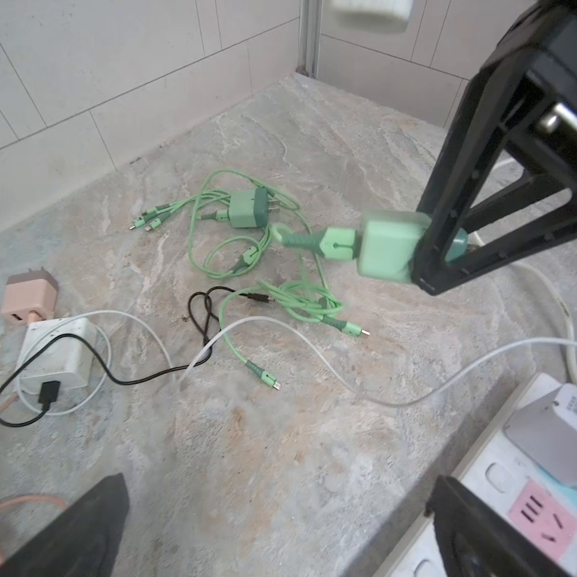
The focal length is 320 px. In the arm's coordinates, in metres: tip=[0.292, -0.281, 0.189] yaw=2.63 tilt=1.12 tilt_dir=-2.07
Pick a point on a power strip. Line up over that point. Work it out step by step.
Power strip: pixel (560, 520)
Spot straight below the gripper: (281, 540)
Gap right in the picture ≈ 0.190 m
Gap up in the picture ≈ 0.006 m
Picture right, in the arm's axes = (cos(yaw), sin(yaw)) = (cos(2.63), sin(2.63)) = (-0.872, 0.490)
Picture up, in the arm's axes = (-sin(yaw), cos(yaw)) = (-0.490, -0.872)
Move = gap right × picture right + gap up × picture up = 0.190 × (-0.872, 0.490) + 0.006 × (-0.490, -0.872) = (-0.169, 0.088) m
Target = tip + move = (0.292, -0.281) + (-0.169, 0.088) = (0.123, -0.193) m
Length of the move = √((-0.169)² + 0.088²) = 0.191 m
Already lined up (within 0.02 m)? 0.191 ≥ 0.02, so no
